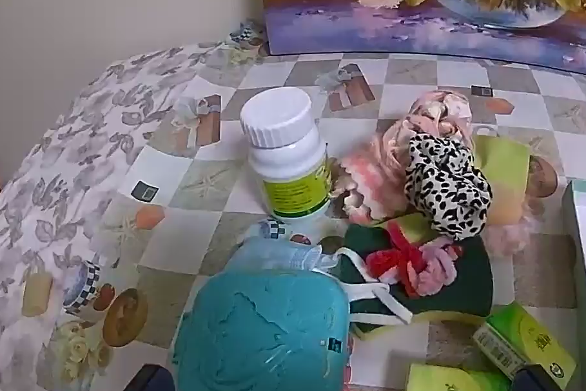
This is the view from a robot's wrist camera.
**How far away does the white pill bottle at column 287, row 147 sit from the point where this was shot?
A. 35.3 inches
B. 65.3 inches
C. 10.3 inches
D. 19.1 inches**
C.

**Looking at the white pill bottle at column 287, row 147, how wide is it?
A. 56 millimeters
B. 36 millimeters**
A.

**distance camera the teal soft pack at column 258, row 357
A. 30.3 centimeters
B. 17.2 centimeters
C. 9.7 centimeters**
B.

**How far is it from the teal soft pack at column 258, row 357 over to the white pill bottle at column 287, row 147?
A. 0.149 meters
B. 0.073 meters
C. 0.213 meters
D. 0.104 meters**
A.

